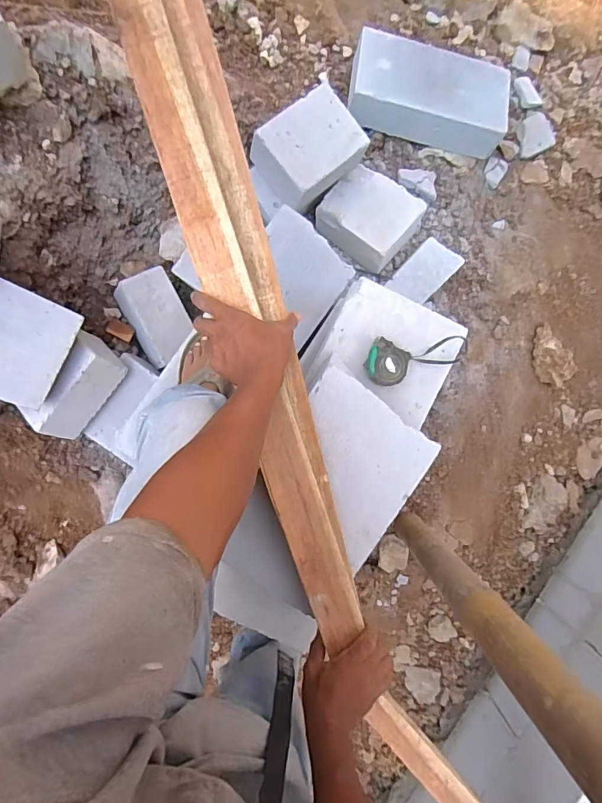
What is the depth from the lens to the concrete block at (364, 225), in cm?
106.8
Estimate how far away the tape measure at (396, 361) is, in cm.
70.8
